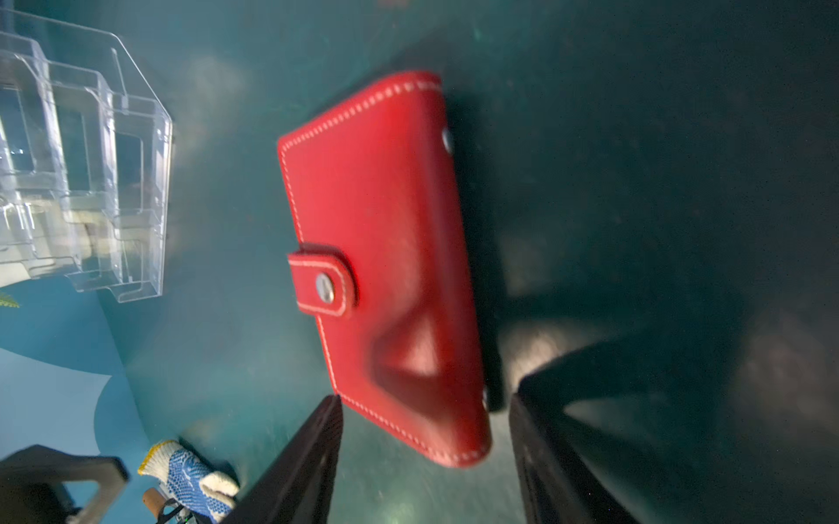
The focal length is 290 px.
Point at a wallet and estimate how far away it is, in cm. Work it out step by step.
Pixel: (380, 268)
Edge pixels: (354, 95), (404, 442)
Size in the image = sqrt((404 - 354)^2 + (442 - 95)^2) = 351 px
True size ≈ 10.3 cm
Depth = focal length * true size / size in the image = 290 * 10.3 / 351 = 8.5 cm
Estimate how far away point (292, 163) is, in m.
0.109
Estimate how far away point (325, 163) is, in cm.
9.7
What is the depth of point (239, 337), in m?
0.201
